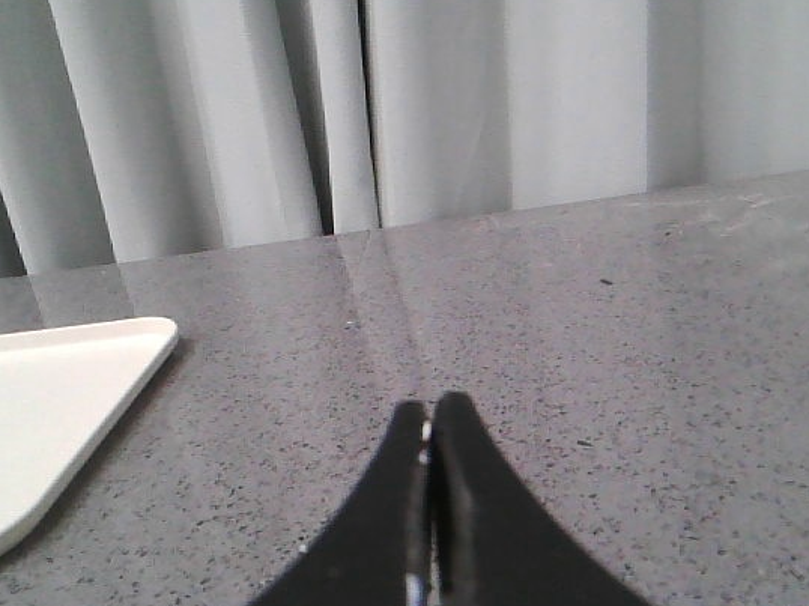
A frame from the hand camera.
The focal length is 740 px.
**Question:** The plate at pixel (39, 417): left or right of the hand?
Options: left | right
**Answer:** left

**Question:** Please tell me the depth of the plate at pixel (39, 417) as seen from the camera.
Options: 49.7 inches | 8.7 inches | 27.7 inches | 15.5 inches
**Answer:** 15.5 inches

